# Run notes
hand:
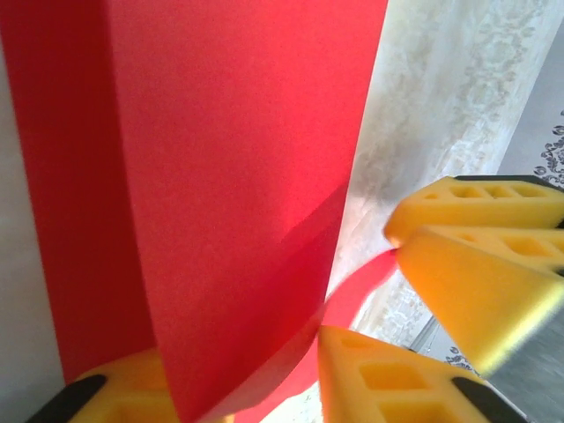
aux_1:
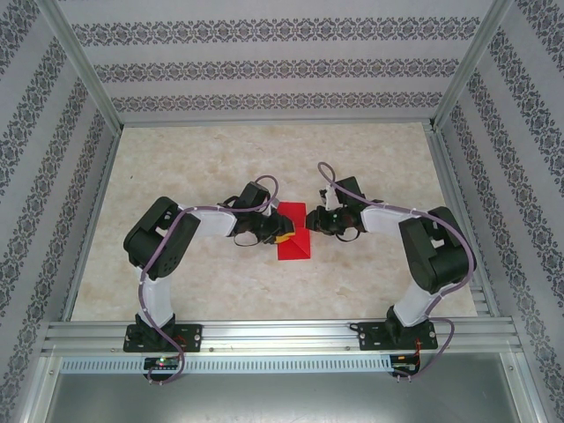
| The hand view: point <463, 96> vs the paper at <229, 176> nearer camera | paper at <229, 176> |
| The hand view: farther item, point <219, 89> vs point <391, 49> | point <391, 49> |
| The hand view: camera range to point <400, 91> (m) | 0.13 |
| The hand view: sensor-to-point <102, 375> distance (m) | 0.06 |
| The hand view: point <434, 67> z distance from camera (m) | 0.15 |
